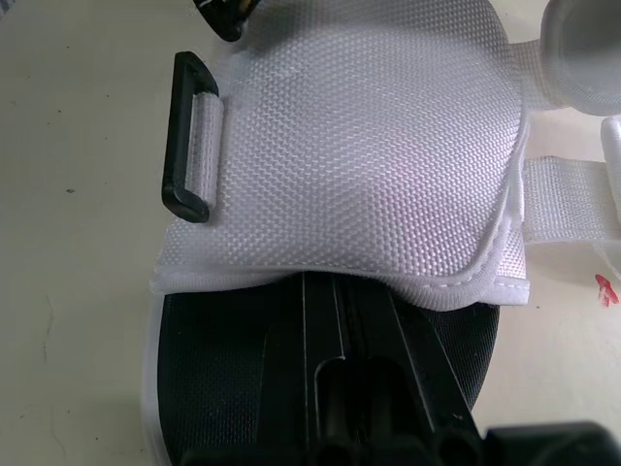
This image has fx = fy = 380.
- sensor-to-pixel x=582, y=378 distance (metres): 0.125
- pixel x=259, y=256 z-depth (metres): 0.070
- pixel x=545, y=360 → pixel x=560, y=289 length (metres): 0.026
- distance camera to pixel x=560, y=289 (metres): 0.134
